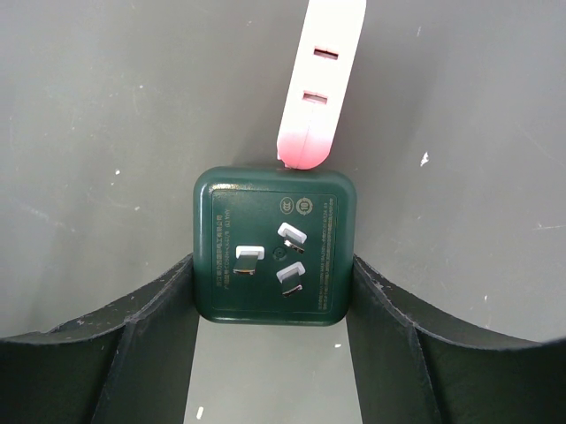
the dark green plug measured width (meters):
0.055
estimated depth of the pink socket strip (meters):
0.103
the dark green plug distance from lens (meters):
0.119
